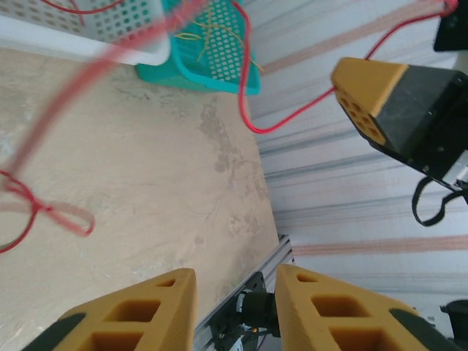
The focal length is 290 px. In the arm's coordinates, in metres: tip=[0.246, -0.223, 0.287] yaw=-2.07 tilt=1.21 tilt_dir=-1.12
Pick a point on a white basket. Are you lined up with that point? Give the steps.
White basket: at (33, 25)
Spot straight below the gripper: left of the image
Offset right in the image ~ -0.037 m, ignoring height (the point only appears right of the landing spot because of the viewpoint)
Offset up in the image ~ 0.183 m
Image right, in the arm's axes = (cos(yaw), sin(yaw)) = (cos(-2.07), sin(-2.07)) = (-0.479, -0.878)
Image up, in the arm's axes = (-sin(yaw), cos(yaw)) = (0.878, -0.479)
Move = offset right * image right + offset up * image up = -0.037 * (-0.479, -0.878) + 0.183 * (0.878, -0.479) = (0.178, -0.055) m
New position = tip + move = (0.246, -0.223) + (0.178, -0.055) = (0.424, -0.278) m
Length of the move = sqrt(0.178**2 + (-0.055)**2) = 0.186 m
Lined up (within 0.02 m)? 0.186 >= 0.02, so no
